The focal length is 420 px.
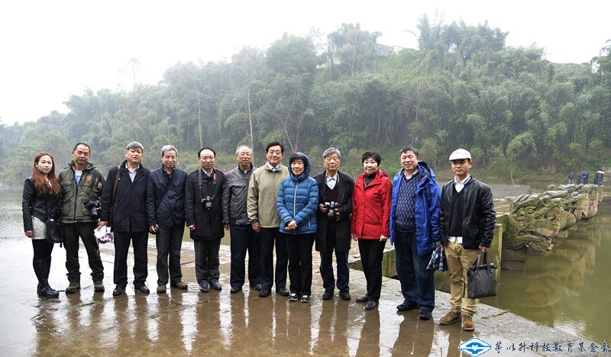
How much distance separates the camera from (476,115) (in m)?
24.7

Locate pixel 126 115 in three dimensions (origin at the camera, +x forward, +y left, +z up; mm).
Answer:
(33312, 14189, 4992)

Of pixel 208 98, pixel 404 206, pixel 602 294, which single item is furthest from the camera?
pixel 208 98

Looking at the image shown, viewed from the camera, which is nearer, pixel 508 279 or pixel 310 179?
pixel 310 179

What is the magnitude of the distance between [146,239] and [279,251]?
1.29 meters

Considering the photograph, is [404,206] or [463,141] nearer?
[404,206]

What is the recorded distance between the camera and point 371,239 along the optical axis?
3504mm

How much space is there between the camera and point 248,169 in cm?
411

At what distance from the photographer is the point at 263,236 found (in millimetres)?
3857

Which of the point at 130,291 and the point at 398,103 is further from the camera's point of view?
the point at 398,103

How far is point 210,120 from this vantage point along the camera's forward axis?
3138 cm

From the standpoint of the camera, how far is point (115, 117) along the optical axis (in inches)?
1433

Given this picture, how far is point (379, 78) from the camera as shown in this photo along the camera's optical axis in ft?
87.3

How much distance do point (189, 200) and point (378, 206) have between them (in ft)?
5.82

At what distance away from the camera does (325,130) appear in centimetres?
2883

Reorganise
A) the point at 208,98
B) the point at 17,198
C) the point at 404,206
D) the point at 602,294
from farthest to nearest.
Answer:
the point at 208,98, the point at 17,198, the point at 602,294, the point at 404,206

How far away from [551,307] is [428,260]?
4.61m

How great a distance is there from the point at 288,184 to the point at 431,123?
24.7 meters

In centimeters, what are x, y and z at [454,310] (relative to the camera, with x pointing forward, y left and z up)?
(322, -114, -101)

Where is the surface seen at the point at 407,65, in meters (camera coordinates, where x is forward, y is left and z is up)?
(34.31, -8.32, 9.25)

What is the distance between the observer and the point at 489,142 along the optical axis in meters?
25.0

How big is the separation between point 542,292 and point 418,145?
20.8 meters

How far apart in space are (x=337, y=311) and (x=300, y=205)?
93cm
